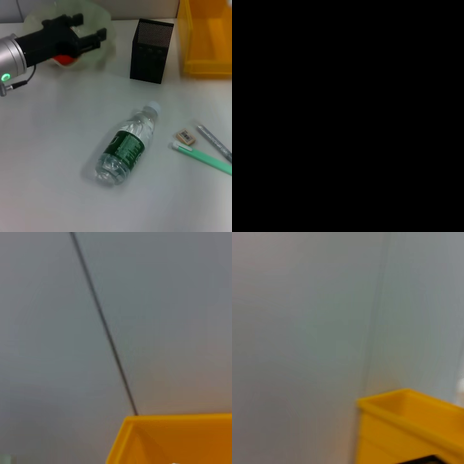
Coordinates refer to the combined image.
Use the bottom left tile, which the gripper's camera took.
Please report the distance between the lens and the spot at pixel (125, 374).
About 33.0 cm
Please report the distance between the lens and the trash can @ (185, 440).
About 32.9 cm
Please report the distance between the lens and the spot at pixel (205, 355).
About 29.1 cm
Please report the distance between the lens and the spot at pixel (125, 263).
About 27.3 cm
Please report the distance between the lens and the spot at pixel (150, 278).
About 27.3 cm
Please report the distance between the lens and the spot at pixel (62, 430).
About 40.7 cm
